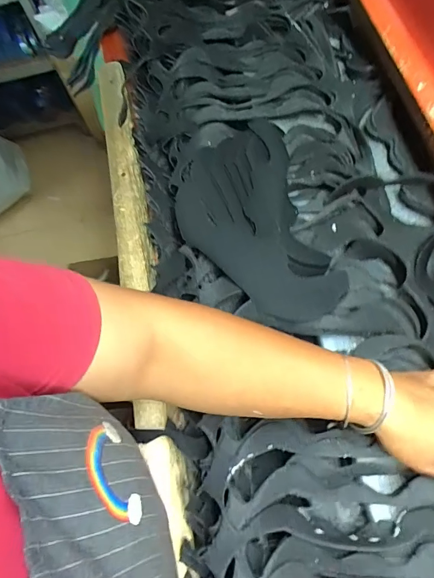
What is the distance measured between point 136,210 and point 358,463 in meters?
0.398

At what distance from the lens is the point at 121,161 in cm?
56.3

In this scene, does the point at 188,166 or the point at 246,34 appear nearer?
the point at 188,166

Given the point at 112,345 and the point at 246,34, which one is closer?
the point at 112,345

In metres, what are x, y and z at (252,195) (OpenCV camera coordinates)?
(0.045, -0.118, 0.506)

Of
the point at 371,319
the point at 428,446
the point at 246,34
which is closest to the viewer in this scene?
the point at 428,446

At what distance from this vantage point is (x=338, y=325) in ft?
1.439

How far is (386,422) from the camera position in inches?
13.18

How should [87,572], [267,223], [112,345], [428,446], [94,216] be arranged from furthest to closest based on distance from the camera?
1. [94,216]
2. [267,223]
3. [428,446]
4. [112,345]
5. [87,572]

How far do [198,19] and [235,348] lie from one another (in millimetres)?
585

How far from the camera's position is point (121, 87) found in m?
0.594

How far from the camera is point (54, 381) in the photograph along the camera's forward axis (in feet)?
0.823

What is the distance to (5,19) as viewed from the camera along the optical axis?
53.35 inches

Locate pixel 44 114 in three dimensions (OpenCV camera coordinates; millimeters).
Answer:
(-708, -712, 1635)

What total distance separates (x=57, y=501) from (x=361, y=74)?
62.8 cm

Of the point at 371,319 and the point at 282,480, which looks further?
the point at 371,319

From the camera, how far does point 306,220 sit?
0.506 metres

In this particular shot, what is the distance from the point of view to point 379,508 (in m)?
0.377

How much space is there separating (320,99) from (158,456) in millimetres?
517

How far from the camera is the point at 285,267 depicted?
17.85 inches

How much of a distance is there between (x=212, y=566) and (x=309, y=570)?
81 mm

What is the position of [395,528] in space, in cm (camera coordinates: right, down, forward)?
(16.0, 21.4, 35.9)

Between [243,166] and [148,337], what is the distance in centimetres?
28.3
